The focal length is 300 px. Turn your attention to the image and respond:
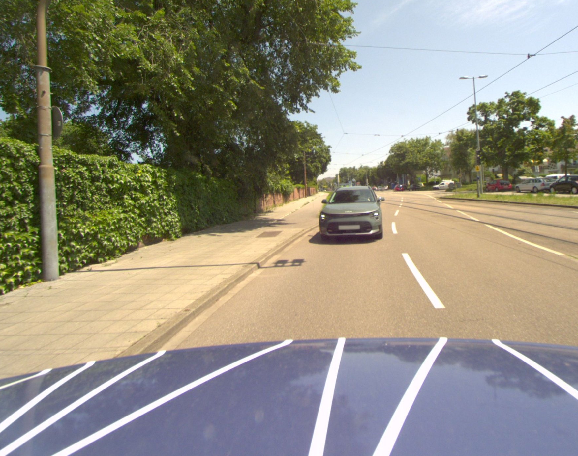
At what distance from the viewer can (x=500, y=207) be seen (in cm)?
1472

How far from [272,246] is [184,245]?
293 centimetres

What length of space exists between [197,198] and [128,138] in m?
9.80

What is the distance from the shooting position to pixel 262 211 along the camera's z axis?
2270cm

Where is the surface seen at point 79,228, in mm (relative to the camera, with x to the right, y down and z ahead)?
(-4140, -58, 7053)

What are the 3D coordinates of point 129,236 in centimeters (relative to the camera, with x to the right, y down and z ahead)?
(-385, 14, 844)

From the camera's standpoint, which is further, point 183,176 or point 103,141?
point 103,141

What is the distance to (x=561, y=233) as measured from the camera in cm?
742

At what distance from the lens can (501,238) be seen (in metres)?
7.77

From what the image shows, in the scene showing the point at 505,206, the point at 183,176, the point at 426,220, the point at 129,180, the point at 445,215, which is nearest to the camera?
the point at 129,180

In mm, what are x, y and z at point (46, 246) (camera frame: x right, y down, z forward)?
(-3970, 242, 5986)

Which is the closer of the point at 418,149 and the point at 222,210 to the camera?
the point at 222,210

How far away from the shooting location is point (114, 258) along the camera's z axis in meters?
7.27

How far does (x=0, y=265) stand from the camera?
18.3ft

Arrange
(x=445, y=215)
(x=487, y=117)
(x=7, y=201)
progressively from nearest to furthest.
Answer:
(x=7, y=201) → (x=445, y=215) → (x=487, y=117)

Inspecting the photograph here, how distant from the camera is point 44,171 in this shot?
230 inches

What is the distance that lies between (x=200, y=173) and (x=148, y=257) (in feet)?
18.7

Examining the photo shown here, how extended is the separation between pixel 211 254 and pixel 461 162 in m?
47.9

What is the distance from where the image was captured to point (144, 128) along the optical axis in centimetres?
1850

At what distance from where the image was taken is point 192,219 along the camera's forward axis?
11.5m

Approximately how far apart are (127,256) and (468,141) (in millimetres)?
38600

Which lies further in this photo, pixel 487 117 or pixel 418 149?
pixel 418 149

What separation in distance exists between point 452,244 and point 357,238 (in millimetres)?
2933
